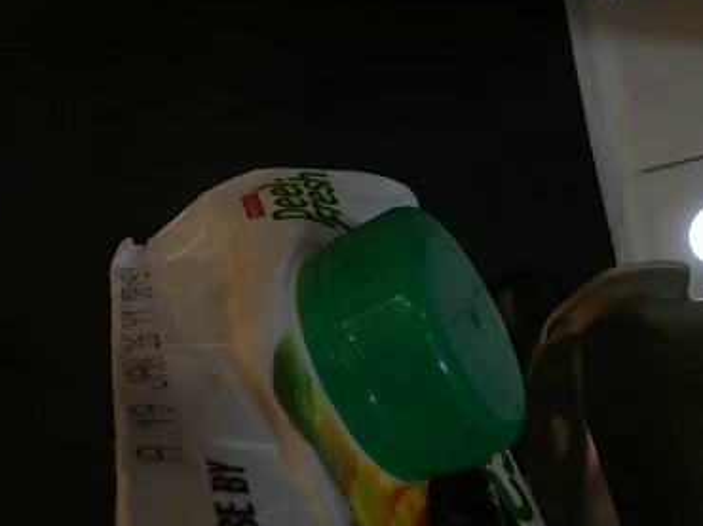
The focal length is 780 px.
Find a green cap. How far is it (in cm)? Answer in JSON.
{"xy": [407, 344], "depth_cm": 6.5}
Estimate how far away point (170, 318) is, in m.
0.08
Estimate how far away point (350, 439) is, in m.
0.07
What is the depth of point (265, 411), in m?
0.07
